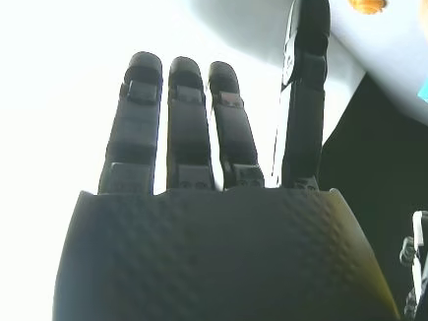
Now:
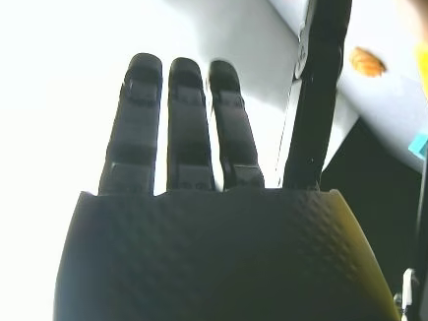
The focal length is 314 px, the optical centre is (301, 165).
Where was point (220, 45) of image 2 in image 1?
[210, 2]
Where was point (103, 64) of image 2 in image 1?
[96, 29]
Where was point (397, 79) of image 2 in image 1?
[399, 13]
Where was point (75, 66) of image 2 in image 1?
[68, 33]
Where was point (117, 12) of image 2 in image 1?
out of view
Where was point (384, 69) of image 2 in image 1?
[384, 3]
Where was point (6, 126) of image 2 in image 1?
[9, 101]
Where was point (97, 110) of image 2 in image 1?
[97, 78]
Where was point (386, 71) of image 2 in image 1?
[387, 5]
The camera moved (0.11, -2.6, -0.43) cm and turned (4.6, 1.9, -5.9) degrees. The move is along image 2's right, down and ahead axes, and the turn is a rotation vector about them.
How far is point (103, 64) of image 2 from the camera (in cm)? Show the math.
Same point in image 1: (96, 29)
Lens distortion: too large to triangulate
Depth by eye ≈ 27.7 cm
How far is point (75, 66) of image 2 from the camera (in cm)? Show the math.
Same point in image 1: (68, 33)
Lens distortion: too large to triangulate
Depth by eye ≈ 26.4 cm
